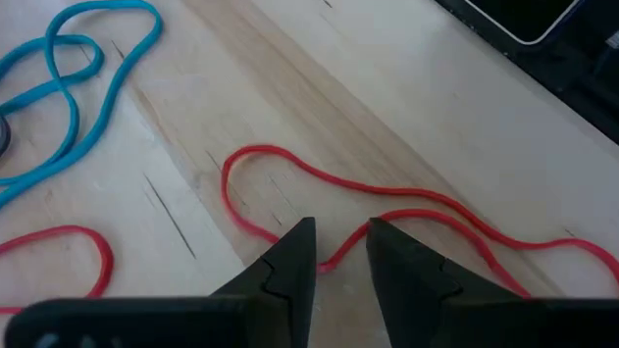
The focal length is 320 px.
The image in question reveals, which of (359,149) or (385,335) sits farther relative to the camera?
(359,149)

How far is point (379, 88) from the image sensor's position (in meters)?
0.123

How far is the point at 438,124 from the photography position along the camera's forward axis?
11.8 cm

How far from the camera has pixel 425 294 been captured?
0.207 ft

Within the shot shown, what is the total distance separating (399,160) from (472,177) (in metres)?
0.026

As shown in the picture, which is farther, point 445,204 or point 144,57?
point 144,57

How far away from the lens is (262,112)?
119mm

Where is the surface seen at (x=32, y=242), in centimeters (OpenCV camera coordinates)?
(-8.9, 2.2, 10.2)

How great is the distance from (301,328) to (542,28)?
0.137m

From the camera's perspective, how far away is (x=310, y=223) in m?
0.101

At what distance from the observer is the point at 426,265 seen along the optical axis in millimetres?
70

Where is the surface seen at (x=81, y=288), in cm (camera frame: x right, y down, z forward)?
(-7.0, 3.5, 9.7)

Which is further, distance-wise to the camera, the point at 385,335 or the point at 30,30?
the point at 30,30

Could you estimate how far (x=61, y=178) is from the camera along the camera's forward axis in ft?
0.359

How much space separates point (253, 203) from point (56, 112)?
83mm

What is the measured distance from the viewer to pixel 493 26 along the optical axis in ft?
0.426

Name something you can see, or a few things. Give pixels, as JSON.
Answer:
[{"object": "long red band", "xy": [410, 212]}]

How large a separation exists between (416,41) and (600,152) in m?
0.080
